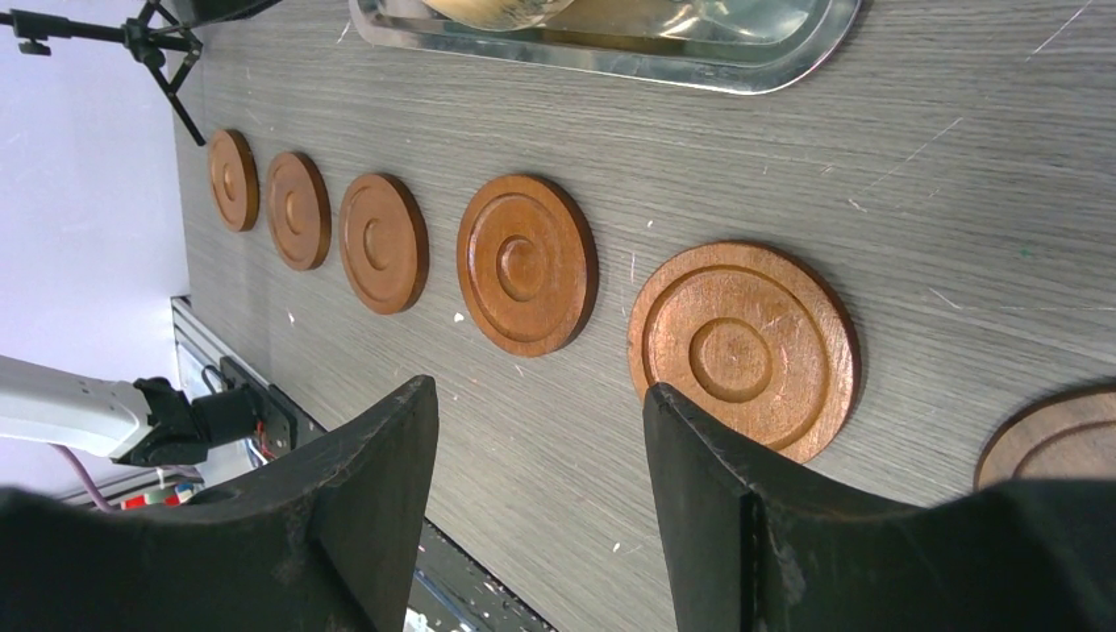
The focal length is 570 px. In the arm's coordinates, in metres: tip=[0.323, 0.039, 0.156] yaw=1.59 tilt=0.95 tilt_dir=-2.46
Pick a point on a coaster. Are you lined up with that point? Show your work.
Coaster: at (741, 345)
Where the gripper would land if lowered vertically: (747, 320)
Offset right in the image ≈ -0.004 m
Offset up in the image ≈ -0.013 m
Image right, in the arm's axes = (cos(yaw), sin(yaw)) = (cos(1.59), sin(1.59)) = (-0.019, 1.000)
Image up, in the arm's axes = (-sin(yaw), cos(yaw)) = (-1.000, -0.019)
Move = offset right * image right + offset up * image up = -0.004 * (-0.019, 1.000) + (-0.013) * (-1.000, -0.019) = (0.013, -0.004) m
New position = tip + move = (0.323, 0.039) + (0.013, -0.004) = (0.336, 0.035) m
Length of the move = sqrt(0.013^2 + (-0.004)^2) = 0.014 m
Lined up (within 0.02 m)? 0.014 < 0.02, so yes
